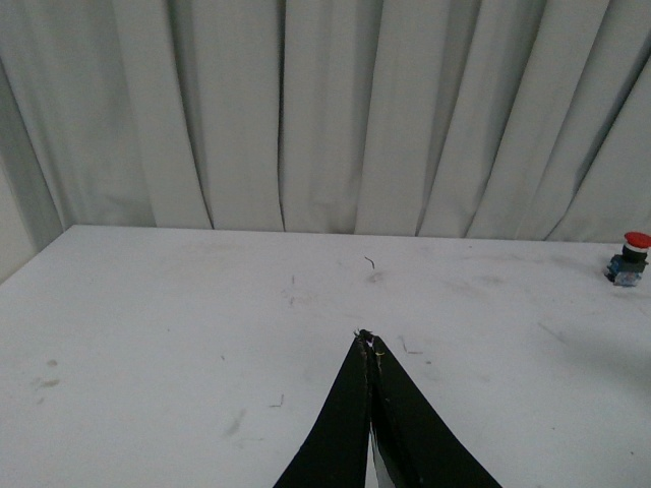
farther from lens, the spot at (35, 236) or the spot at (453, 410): The spot at (35, 236).
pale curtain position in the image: (327, 112)
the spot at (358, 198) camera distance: 25.9 inches.
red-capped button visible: Yes.
